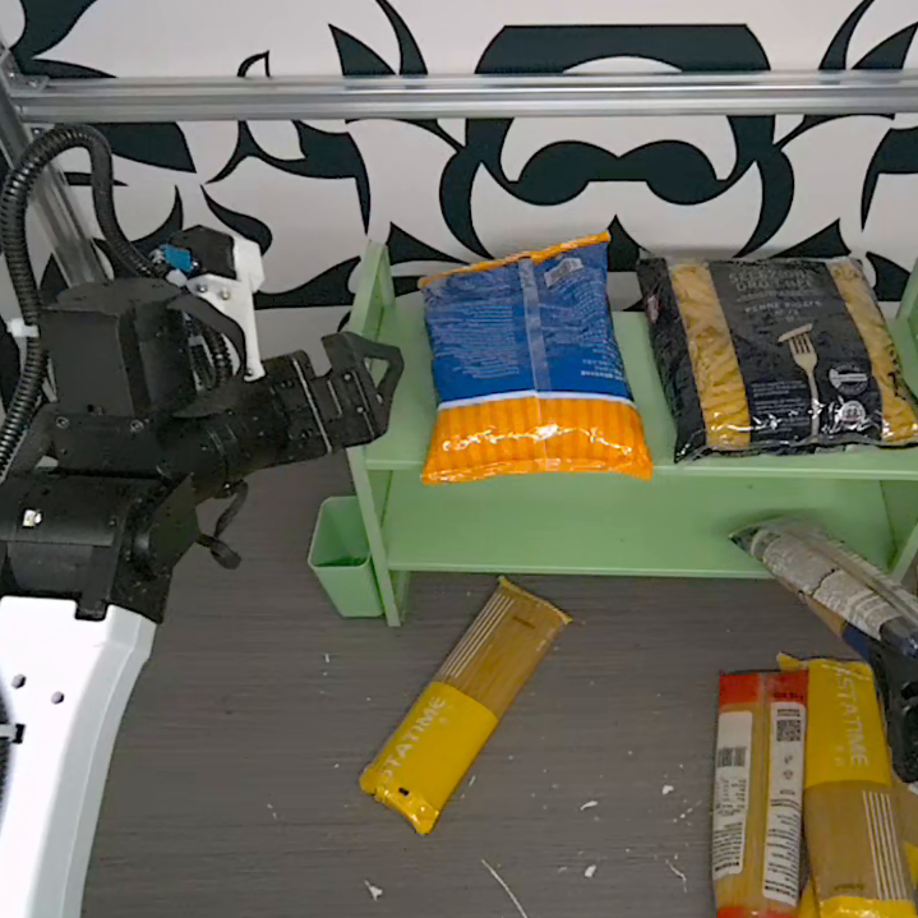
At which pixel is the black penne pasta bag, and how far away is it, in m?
(761, 354), 0.809 m
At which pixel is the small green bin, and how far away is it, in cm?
(349, 571), 95.2 cm
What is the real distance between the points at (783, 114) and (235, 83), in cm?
55.1
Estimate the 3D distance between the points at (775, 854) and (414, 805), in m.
0.32
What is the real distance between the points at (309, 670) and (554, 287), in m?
0.46
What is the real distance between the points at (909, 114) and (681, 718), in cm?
65.6
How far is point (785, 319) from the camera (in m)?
0.83
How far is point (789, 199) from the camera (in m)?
1.06
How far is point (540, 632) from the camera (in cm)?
99.5
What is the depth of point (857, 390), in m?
0.78
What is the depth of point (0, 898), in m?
0.39
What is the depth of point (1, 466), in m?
0.47
